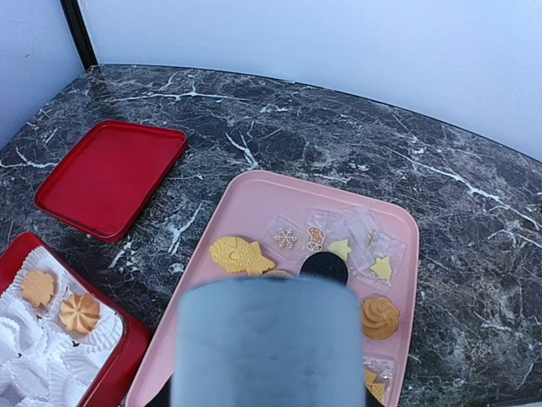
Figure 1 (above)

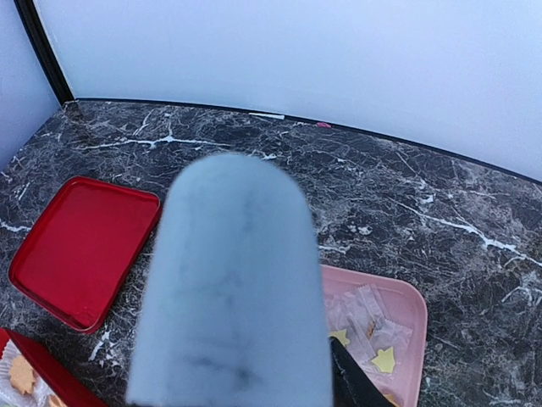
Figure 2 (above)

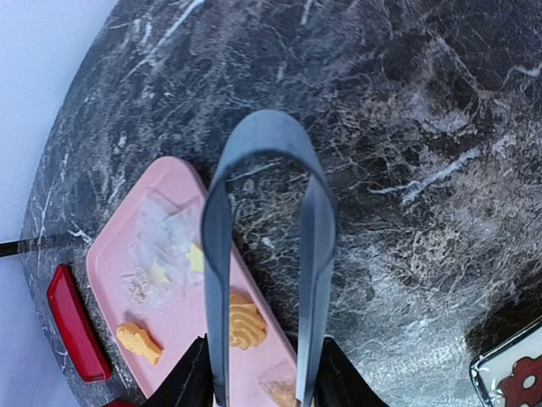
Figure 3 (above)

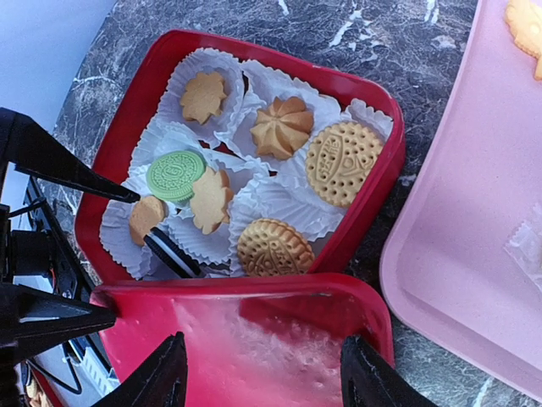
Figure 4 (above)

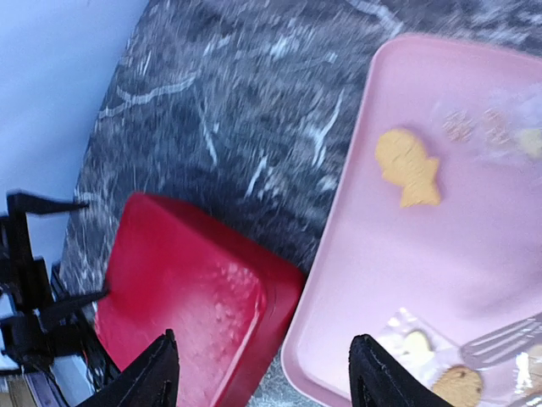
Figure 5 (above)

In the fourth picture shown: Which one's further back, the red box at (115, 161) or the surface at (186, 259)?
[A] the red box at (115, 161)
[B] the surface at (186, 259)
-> [A]
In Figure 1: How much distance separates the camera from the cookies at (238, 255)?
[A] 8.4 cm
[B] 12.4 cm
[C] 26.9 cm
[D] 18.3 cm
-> [C]
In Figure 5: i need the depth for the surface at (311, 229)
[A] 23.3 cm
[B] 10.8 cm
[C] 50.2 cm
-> [A]
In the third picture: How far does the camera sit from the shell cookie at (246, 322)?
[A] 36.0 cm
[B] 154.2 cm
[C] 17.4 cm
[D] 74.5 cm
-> [C]
